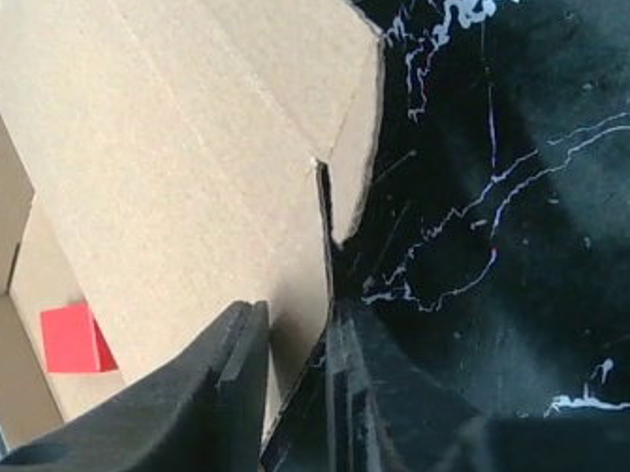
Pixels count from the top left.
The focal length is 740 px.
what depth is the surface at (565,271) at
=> That's 0.152 metres.
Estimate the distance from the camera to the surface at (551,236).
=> Approximately 0.153 metres.
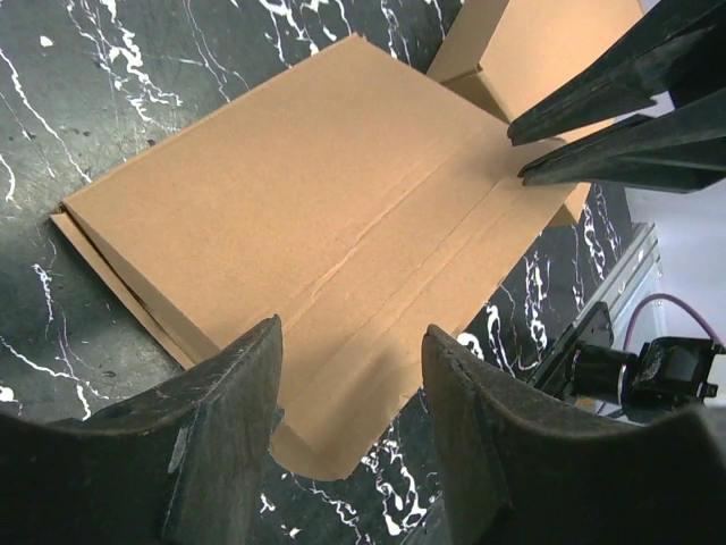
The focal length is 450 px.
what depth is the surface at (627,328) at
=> That's 0.587 metres.
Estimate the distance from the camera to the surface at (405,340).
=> Approximately 0.166 metres.
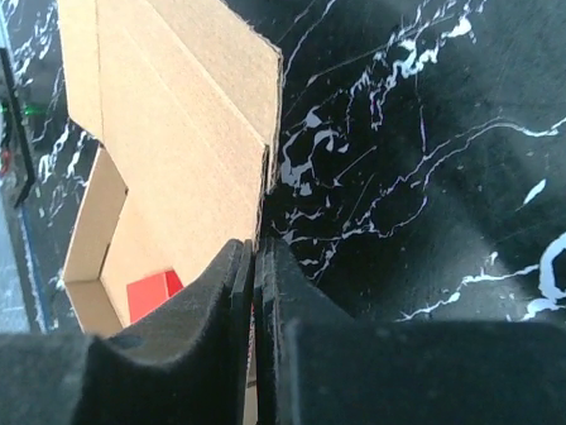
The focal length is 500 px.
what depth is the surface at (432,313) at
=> That's 0.201 metres.
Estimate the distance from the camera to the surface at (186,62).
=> Approximately 0.188 metres.
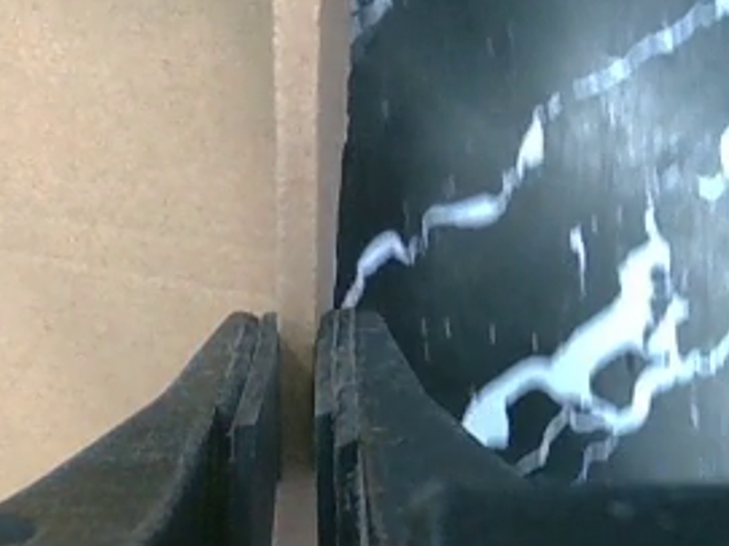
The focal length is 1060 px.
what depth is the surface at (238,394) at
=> That's 0.109 metres.
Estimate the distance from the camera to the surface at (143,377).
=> Approximately 0.185 metres.
